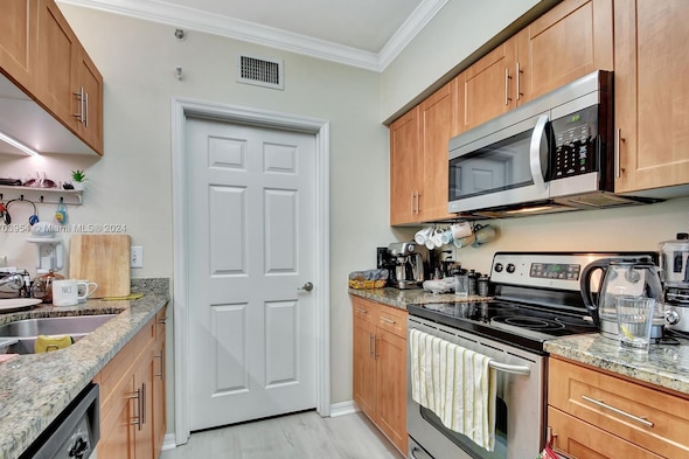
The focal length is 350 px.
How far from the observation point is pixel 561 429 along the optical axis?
107cm

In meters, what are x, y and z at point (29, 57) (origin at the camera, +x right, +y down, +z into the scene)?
(-1.16, -0.63, 1.31)

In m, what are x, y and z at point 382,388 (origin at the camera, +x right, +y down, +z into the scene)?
(0.24, 0.98, 2.17)

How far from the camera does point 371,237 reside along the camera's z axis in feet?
8.95

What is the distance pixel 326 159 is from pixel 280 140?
356 mm

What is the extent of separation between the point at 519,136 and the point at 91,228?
2.33 metres

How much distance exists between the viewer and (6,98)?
1340 mm

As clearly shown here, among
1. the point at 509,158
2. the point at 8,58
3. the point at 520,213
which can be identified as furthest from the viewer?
the point at 520,213

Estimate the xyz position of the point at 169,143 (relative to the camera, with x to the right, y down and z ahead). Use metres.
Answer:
(-1.09, -0.54, 2.22)

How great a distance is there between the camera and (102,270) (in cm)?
202

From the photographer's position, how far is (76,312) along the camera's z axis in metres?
1.66

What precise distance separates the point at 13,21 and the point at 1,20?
0.09 m

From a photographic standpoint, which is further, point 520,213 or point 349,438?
point 349,438

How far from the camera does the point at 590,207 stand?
1.57 metres

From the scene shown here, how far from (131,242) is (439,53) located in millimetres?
2148

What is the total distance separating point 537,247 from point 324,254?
138cm

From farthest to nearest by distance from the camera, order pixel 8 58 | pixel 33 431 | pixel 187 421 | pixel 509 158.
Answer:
1. pixel 187 421
2. pixel 509 158
3. pixel 8 58
4. pixel 33 431

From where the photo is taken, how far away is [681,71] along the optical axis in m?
1.04

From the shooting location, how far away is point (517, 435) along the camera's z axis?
120 centimetres

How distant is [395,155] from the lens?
270cm

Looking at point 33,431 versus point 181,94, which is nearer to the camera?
point 33,431

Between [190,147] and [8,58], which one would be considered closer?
[8,58]

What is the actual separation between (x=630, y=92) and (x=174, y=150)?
228cm
